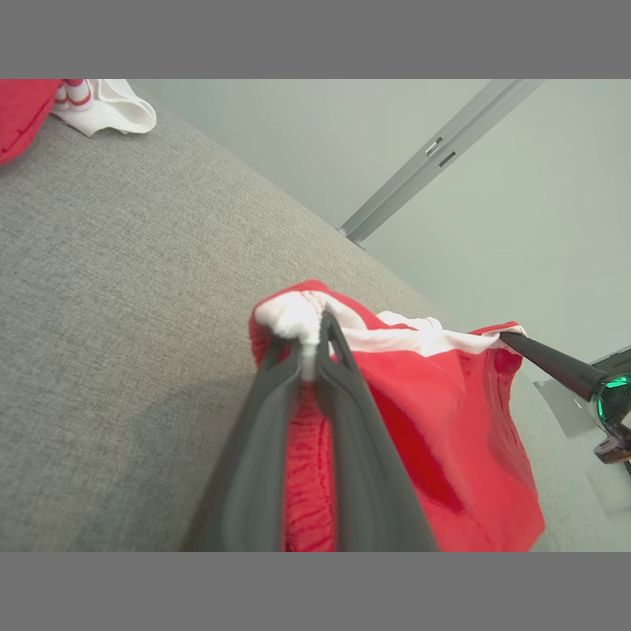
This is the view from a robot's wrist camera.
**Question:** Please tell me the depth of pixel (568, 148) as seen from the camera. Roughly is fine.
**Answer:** 63 cm.

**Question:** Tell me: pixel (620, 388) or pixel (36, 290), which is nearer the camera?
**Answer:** Pixel (36, 290).

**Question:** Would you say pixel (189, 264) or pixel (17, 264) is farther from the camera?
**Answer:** Pixel (189, 264).

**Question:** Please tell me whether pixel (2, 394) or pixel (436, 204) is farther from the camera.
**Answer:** Pixel (436, 204).

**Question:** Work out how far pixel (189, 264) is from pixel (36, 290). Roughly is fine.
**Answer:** 8 cm.

